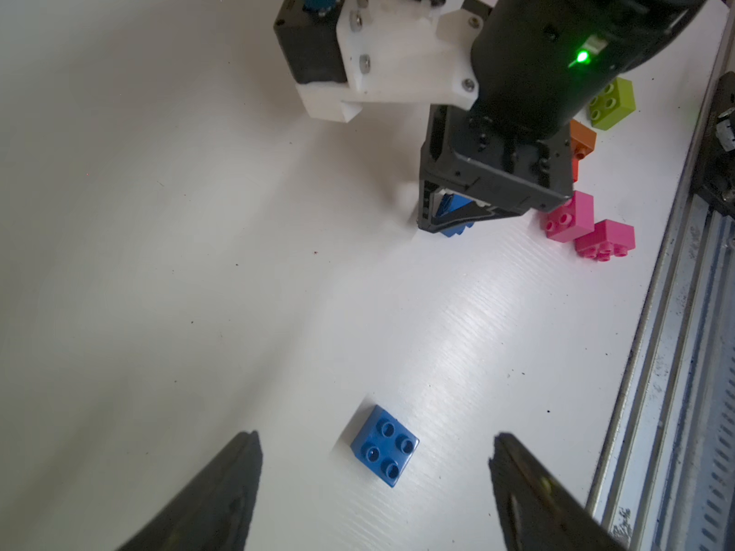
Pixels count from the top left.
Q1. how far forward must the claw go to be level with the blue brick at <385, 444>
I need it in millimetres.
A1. For the fingertips to be even with the blue brick at <385, 444>, the arm must advance 69 mm.

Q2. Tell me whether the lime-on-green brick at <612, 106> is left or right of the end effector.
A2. To bring the tool in line with the lime-on-green brick at <612, 106>, nudge it right.

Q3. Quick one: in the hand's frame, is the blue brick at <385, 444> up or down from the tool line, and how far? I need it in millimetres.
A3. The up/down move of the end effector in its own frame that lines it up with the blue brick at <385, 444> is 94 mm down.

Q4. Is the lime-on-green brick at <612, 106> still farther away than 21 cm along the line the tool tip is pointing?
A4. yes

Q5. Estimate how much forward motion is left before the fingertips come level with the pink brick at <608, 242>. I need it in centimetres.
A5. For the fingertips to be even with the pink brick at <608, 242>, the arm must advance 18.5 cm.

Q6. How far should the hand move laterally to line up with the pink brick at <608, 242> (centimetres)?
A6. Compared with the fingertips, the pink brick at <608, 242> sits off to the side by 20.0 cm to the right.

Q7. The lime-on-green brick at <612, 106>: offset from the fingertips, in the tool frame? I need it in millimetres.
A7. Using the gripper's own axes, the move from the fingertips to the lime-on-green brick at <612, 106> is 236 mm to the right, 90 mm up and 281 mm forward.

